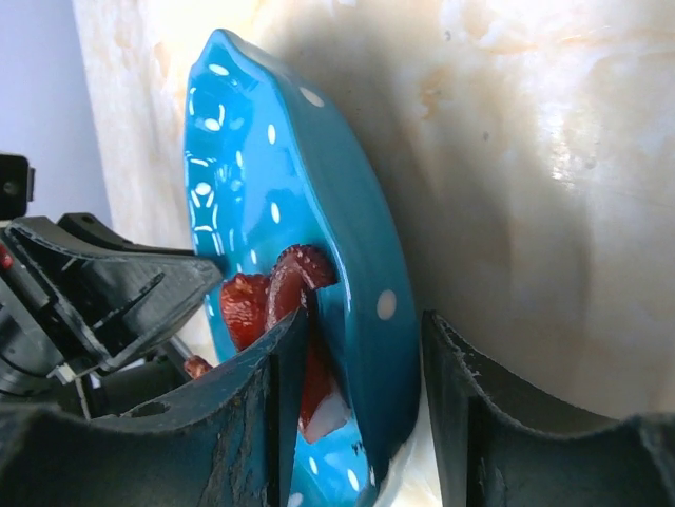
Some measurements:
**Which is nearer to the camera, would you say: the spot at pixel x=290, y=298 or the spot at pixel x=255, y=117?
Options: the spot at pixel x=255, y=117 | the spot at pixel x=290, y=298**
the spot at pixel x=290, y=298

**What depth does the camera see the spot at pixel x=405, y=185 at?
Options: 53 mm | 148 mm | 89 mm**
148 mm

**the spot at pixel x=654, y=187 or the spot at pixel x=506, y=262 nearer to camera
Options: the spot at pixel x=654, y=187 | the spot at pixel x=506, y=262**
the spot at pixel x=654, y=187

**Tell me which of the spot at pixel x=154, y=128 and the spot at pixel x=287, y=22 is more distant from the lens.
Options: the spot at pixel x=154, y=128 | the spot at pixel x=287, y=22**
the spot at pixel x=154, y=128

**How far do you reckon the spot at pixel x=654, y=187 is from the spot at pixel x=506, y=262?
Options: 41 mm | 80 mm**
41 mm

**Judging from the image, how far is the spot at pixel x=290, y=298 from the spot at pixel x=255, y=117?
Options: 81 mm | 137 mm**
81 mm

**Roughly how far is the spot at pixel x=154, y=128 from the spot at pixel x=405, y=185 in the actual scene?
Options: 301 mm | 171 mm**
301 mm

